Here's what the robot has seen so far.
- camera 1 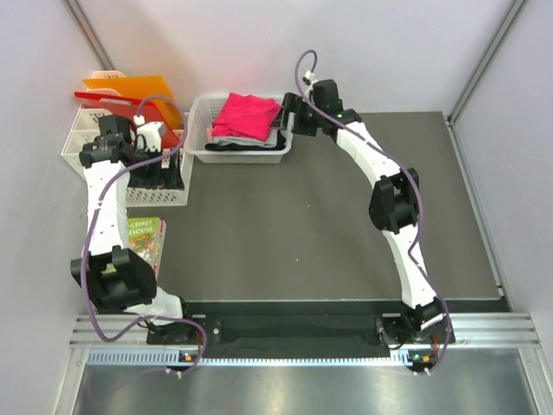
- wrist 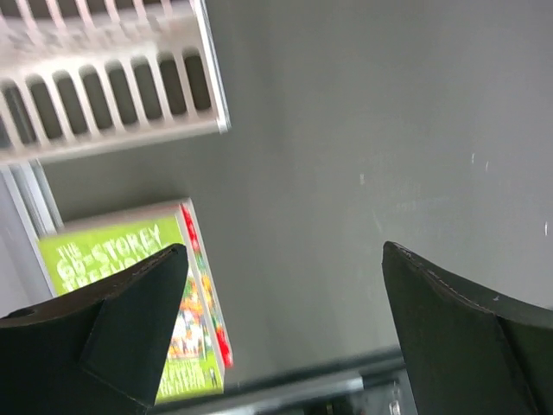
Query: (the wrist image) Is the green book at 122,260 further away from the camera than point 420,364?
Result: yes
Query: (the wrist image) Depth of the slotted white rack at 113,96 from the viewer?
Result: 0.314 metres
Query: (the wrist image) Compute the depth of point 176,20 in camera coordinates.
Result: 0.290 metres
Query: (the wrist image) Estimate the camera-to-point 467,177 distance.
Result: 0.383 metres
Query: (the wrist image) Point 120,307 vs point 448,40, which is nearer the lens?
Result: point 120,307
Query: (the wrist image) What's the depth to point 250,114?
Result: 0.337 metres
